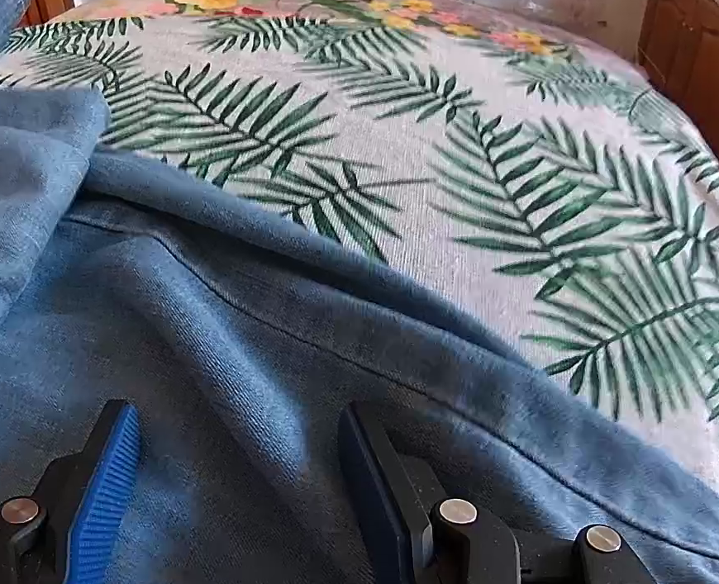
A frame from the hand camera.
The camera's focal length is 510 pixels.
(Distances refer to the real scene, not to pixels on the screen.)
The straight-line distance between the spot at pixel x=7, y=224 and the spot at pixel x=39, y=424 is 2.8 inches.
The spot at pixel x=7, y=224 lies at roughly 5.5 inches from the camera.
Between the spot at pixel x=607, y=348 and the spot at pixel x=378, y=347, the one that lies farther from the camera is the spot at pixel x=607, y=348.
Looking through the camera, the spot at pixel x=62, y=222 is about 6.7 inches away.
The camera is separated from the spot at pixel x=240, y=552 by 4.2 inches.
